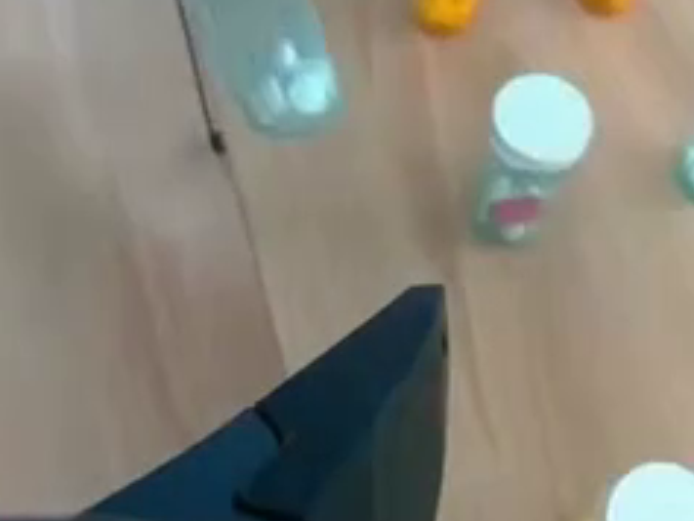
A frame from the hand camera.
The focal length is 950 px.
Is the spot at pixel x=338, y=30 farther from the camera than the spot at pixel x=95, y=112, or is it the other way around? spot at pixel x=95, y=112
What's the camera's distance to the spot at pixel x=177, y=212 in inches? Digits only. 18.0
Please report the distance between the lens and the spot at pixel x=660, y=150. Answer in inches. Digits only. 12.1
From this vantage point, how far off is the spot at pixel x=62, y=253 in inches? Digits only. 17.7
